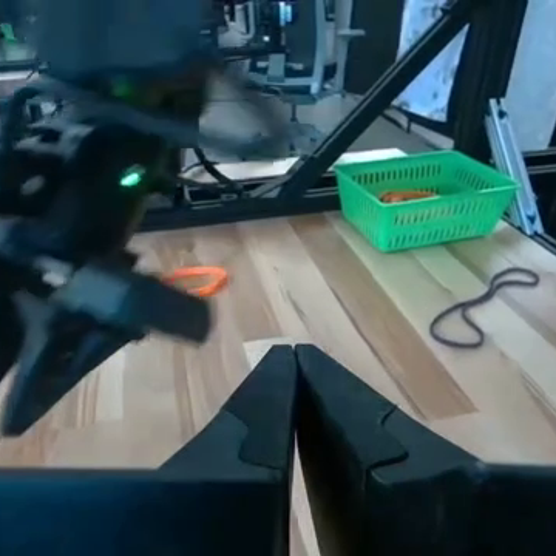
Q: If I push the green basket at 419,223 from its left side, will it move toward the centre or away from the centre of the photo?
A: away from the centre
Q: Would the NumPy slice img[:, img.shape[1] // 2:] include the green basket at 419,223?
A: yes
